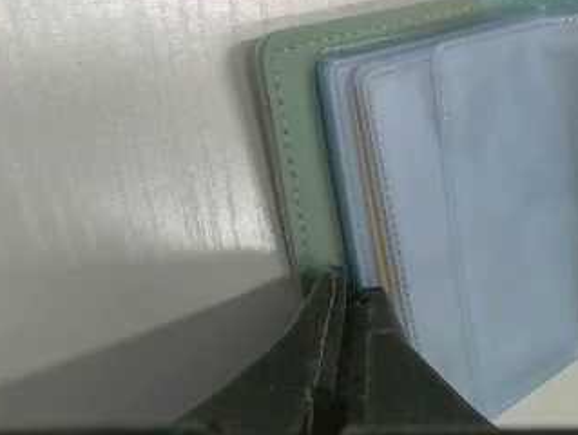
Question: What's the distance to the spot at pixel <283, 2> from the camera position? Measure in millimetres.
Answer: Around 142 millimetres

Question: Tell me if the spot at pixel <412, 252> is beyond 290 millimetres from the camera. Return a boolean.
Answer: False

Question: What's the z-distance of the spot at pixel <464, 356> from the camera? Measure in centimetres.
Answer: Around 16 centimetres

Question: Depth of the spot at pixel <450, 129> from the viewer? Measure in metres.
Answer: Around 0.15 metres

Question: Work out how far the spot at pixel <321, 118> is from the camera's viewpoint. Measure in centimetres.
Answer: Around 14 centimetres

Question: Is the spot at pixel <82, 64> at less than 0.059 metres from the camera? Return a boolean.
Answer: False

